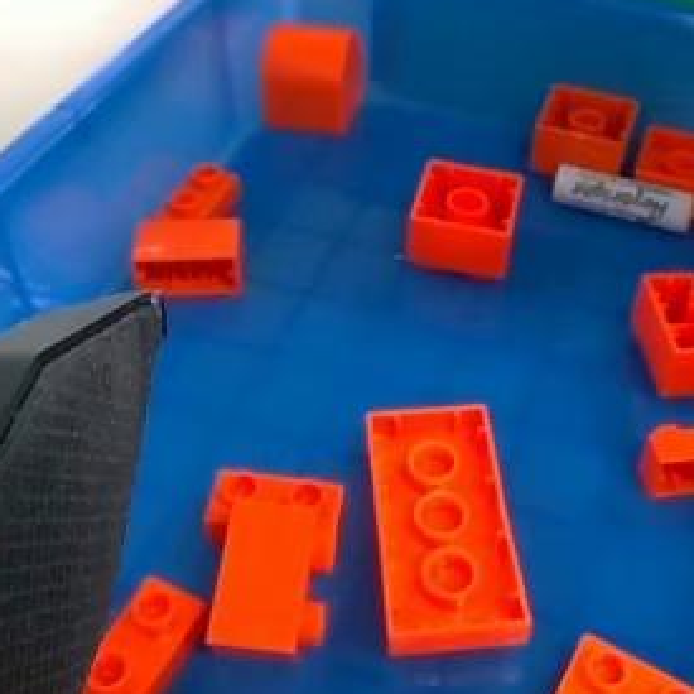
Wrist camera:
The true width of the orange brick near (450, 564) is 30 mm.
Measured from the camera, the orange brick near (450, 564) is 220 mm away.
